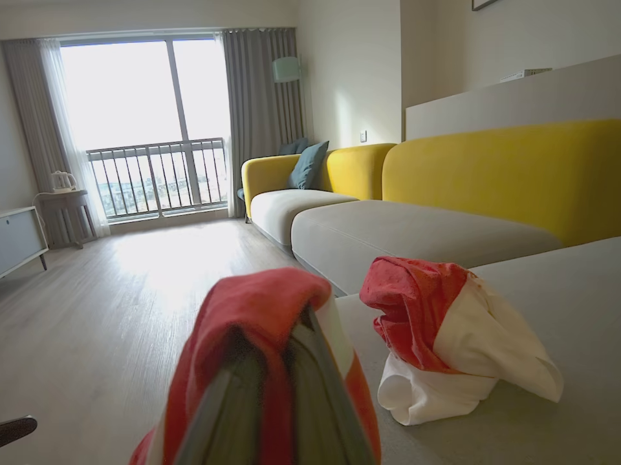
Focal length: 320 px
**Question:** Checking: how far is point (398, 177) from my camera right now?
**Answer:** From where the picture was taken, point (398, 177) is about 1.79 m away.

**Question:** Check whether the distance from the camera to point (124, 309) is below 3 m. Write 1 for yes and 0 for no.
**Answer:** 1

**Question:** What distance separates point (442, 212) from the camera?
**Answer:** From the lens, point (442, 212) is about 1.30 m away.

